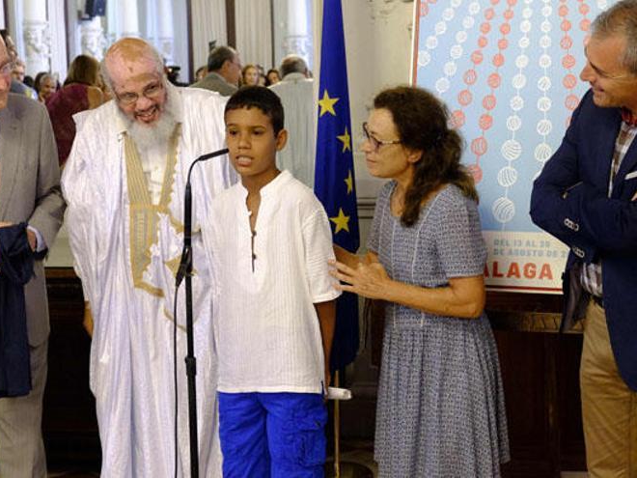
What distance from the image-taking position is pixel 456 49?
3.77 meters

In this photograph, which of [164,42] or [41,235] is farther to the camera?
[164,42]

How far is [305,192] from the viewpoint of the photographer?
322cm

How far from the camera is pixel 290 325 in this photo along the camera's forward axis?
318 centimetres

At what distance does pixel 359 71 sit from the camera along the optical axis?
4.90m

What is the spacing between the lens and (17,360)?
3.59 m

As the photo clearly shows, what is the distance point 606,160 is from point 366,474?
2.15 m

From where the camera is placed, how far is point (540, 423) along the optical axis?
14.7 feet

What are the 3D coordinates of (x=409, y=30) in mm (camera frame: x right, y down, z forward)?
(388, -887, 4820)

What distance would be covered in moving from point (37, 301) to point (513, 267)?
5.17ft

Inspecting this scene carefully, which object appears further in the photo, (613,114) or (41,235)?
(41,235)

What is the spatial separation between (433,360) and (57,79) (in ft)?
39.4

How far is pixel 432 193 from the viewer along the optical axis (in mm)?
3113

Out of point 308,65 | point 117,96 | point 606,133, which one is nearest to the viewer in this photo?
point 606,133

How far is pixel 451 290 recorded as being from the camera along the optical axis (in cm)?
307

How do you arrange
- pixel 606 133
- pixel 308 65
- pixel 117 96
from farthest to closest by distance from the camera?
pixel 308 65
pixel 117 96
pixel 606 133

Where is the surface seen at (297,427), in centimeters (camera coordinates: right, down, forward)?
(-6, 53, 317)

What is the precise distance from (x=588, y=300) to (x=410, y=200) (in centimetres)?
58

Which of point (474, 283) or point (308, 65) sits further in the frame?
point (308, 65)

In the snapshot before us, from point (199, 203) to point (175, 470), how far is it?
2.87 ft

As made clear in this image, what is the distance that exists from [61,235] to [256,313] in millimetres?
2600

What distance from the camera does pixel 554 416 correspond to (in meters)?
4.05

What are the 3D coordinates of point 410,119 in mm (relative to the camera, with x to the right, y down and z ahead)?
(254, -330, 3125)
